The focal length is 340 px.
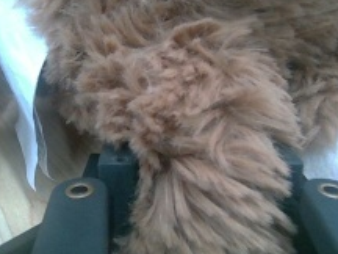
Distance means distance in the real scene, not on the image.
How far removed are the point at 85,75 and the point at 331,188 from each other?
6.2 cm

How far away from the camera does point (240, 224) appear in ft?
0.237

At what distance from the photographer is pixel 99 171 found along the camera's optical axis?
0.249 ft

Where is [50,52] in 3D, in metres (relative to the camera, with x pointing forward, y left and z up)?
(0.091, 0.032, 0.020)

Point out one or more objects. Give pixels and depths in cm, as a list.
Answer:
- brown furry limb (200, 240): 7.1 cm

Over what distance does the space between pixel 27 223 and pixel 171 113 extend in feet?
0.297

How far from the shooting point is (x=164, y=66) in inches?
3.19

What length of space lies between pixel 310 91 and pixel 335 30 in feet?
0.056

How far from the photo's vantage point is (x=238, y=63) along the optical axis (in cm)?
8.1

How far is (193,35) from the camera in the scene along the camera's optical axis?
8.2 centimetres

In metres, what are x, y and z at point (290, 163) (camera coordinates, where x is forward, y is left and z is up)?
(0.077, -0.027, -0.008)

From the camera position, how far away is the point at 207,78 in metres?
0.081

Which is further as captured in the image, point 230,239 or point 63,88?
point 63,88

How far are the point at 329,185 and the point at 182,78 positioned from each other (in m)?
0.040

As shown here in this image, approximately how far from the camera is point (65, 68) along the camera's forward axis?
0.090 metres

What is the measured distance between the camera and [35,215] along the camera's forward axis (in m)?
0.133
